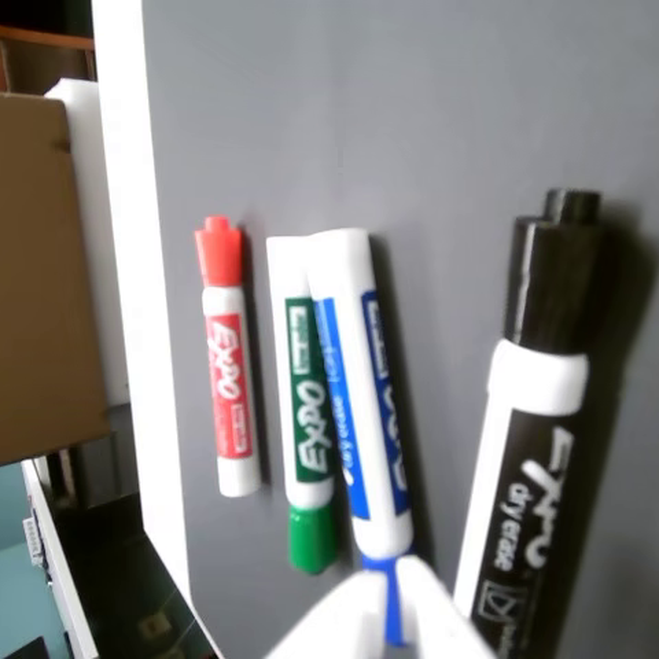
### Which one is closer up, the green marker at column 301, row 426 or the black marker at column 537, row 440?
black marker

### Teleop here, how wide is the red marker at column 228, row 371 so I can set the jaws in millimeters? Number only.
17

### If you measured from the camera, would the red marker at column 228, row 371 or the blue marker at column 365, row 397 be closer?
blue marker

